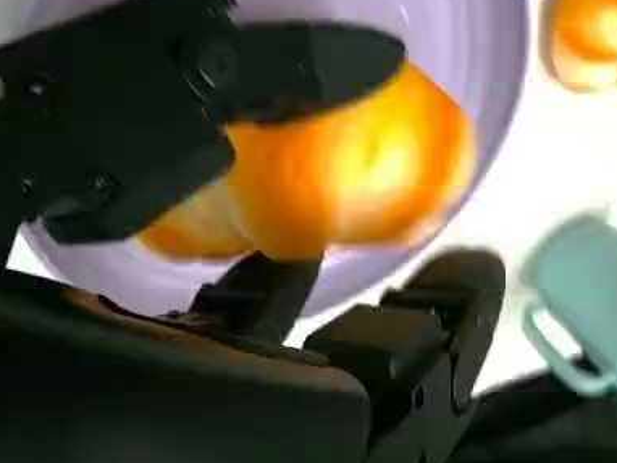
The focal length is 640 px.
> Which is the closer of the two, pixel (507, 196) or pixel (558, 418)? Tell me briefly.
Comparing pixel (507, 196) and pixel (558, 418), the smaller distance from the camera belongs to pixel (507, 196).
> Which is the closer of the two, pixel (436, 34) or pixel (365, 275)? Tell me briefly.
Comparing pixel (436, 34) and pixel (365, 275), the smaller distance from the camera belongs to pixel (436, 34).
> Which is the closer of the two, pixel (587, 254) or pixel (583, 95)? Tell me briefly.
Comparing pixel (587, 254) and pixel (583, 95), the smaller distance from the camera belongs to pixel (583, 95).
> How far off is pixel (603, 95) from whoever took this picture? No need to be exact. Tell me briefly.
The camera sees pixel (603, 95) at a depth of 0.33 metres.
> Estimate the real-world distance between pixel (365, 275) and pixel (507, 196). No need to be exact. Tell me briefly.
The estimated distance from pixel (507, 196) to pixel (365, 275) is 0.10 metres.
